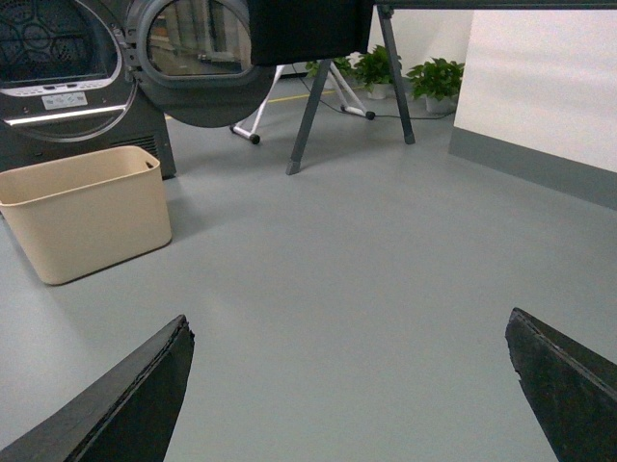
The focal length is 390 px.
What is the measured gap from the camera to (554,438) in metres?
0.09

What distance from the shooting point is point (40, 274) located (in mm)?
939

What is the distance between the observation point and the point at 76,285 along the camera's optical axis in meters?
0.95

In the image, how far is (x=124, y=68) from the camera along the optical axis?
1.24 meters

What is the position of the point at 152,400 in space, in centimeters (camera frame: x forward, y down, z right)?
(7.9, 3.4, -3.2)

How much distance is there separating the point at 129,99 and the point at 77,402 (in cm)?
142.2

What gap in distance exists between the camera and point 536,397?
0.285ft

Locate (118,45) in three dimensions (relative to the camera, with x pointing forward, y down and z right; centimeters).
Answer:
(118.3, -59.3, -59.3)

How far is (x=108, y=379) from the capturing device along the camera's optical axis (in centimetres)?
7.5

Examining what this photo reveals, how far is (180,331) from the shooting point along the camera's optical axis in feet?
0.30

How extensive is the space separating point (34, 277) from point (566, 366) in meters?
1.18

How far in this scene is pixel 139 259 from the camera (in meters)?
1.04

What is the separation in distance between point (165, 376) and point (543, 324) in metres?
0.09

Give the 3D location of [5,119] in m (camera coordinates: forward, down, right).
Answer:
(1.116, -0.341, -0.891)

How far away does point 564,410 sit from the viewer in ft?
0.26
